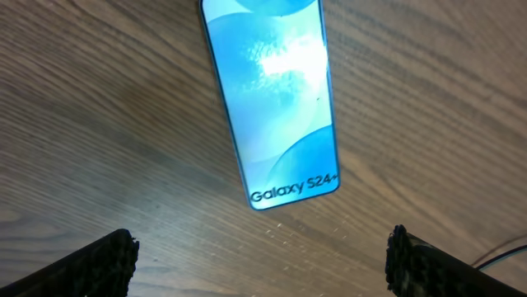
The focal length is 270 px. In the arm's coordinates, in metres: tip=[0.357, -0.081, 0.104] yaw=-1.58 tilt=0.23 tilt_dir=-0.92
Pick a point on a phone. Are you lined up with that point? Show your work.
Phone: at (266, 34)
Going straight down, the gripper lands at: (237, 150)
Error right in the image ≈ 0.020 m
Error up in the image ≈ 0.078 m
Image right, in the arm's axes = (cos(yaw), sin(yaw)) = (cos(-1.58), sin(-1.58)) = (-0.009, -1.000)
Image up, in the arm's axes = (-sin(yaw), cos(yaw)) = (1.000, -0.009)
Move = error right × image right + error up × image up = 0.020 × (-0.009, -1.000) + 0.078 × (1.000, -0.009) = (0.078, -0.021) m
Target = tip + move = (0.357, -0.081) + (0.078, -0.021) = (0.435, -0.102) m
Distance to move = √(0.078² + (-0.021)²) = 0.081 m
Lined up (within 0.02 m)? 0.081 ≥ 0.02, so no
